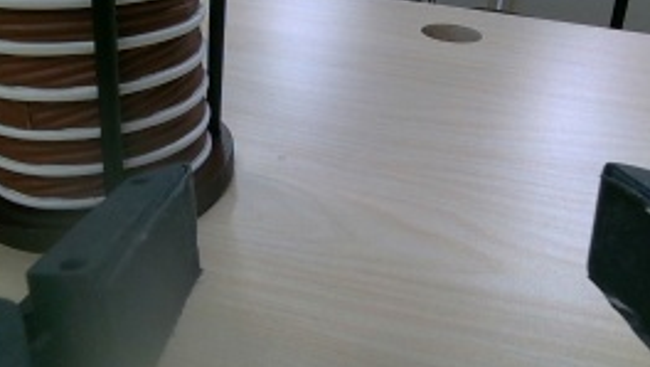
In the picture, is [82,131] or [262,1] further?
[262,1]

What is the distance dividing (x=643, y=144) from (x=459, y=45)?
16.4cm

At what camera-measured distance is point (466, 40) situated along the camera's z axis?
41.8 centimetres

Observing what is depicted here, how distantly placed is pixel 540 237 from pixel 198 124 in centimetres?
14.4

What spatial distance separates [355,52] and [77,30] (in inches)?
9.64

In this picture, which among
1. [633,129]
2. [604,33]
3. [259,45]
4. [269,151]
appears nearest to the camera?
[269,151]

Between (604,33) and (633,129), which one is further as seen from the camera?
(604,33)

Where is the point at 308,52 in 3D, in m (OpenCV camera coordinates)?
(-0.011, -0.093, 0.378)

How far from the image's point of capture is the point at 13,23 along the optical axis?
159 mm

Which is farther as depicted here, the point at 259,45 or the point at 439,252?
the point at 259,45

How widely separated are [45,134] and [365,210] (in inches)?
4.77

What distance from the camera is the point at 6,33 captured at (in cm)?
16.1

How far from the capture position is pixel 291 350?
16.4 centimetres

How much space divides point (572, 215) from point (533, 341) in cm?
7.8

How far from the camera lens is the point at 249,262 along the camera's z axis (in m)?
0.196

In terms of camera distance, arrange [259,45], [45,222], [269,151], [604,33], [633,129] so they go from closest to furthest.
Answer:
[45,222] → [269,151] → [633,129] → [259,45] → [604,33]

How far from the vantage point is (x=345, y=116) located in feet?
0.972

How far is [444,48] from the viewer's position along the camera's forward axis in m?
0.400

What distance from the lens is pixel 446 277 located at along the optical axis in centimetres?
19.3

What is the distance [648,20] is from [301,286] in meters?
1.577

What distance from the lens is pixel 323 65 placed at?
1.185 ft

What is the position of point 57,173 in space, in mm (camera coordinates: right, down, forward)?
(-90, -3, 185)

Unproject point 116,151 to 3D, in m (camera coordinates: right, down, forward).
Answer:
(-0.069, -0.011, 0.180)
